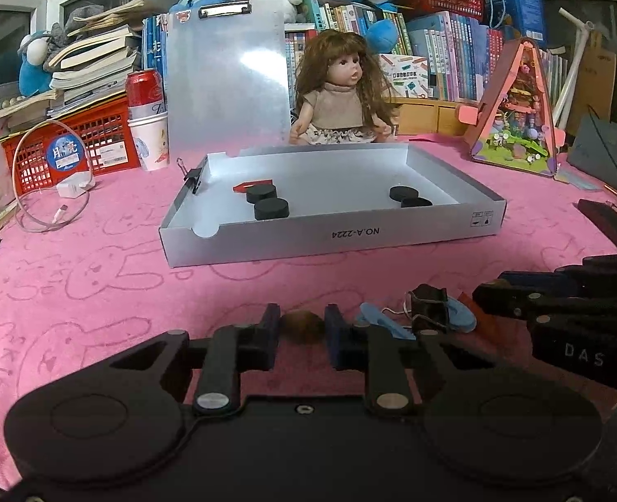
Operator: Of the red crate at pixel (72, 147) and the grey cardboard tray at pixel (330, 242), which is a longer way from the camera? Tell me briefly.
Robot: Probably the red crate.
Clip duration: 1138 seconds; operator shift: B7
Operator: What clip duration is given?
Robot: 1138 seconds
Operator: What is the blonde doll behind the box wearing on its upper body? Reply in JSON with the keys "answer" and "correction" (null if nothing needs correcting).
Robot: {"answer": "a beige top", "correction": "The doll's hair is brown, not blonde."}
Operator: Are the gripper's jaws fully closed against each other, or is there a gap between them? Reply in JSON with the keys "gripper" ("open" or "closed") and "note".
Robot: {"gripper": "open", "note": "The jaws are only partly open, with a narrow gap in which something brownish and rounded is visible."}
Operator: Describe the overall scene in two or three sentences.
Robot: A black gripper faces a table with a pink covering, on which a shallow whitish box holds several black discs. Behind the box sit a long-haired doll, a clipboard and a triangular toy house, with shelves of books in the background. A red basket piled with papers and books stands on the left.
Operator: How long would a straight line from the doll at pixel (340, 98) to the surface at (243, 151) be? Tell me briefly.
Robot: About 8.4 inches apart.
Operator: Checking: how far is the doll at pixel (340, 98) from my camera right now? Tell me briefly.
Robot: About 19.4 inches from the camera.
